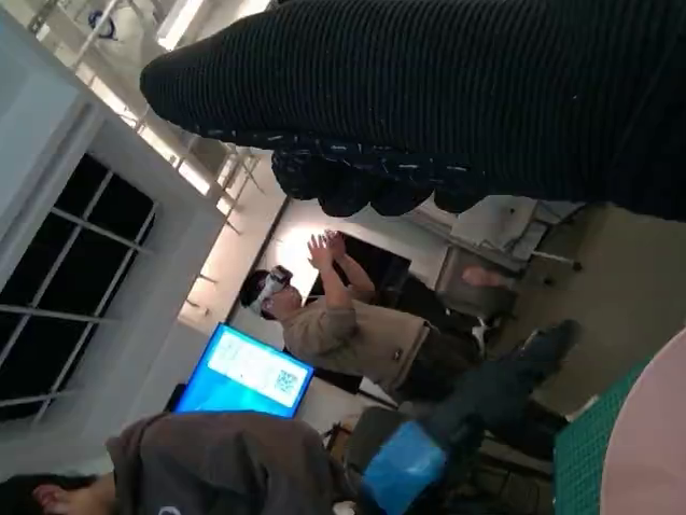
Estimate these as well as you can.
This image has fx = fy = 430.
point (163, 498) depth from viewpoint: 0.805 metres.
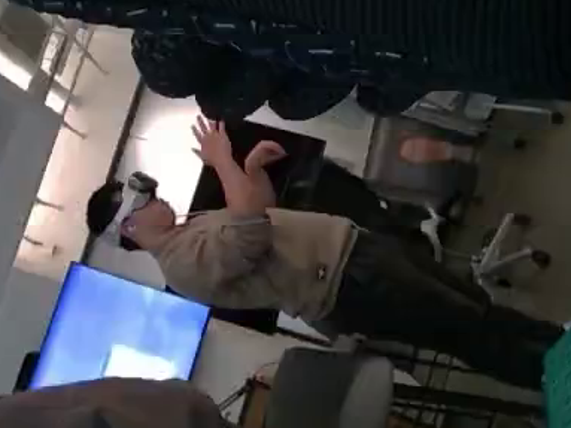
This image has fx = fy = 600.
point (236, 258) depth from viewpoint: 1.543 metres.
